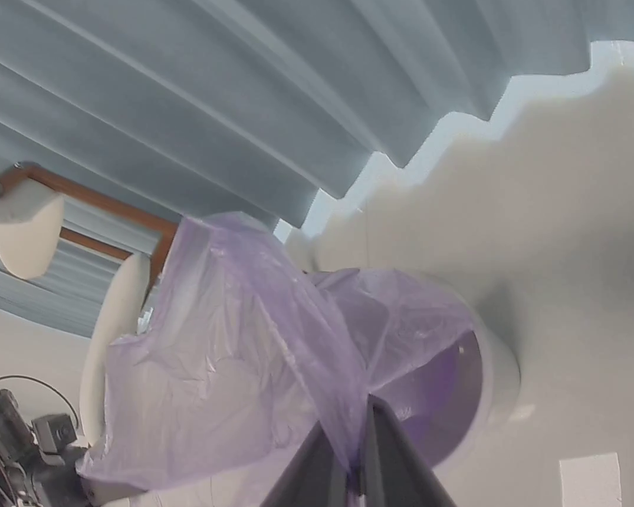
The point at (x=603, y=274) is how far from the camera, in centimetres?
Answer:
31.9
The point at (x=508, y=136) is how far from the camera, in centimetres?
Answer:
50.8
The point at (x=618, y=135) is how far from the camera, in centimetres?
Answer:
33.9
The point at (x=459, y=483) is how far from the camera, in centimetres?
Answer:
36.9
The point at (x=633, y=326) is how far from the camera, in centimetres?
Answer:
26.6
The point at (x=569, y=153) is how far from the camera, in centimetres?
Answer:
40.5
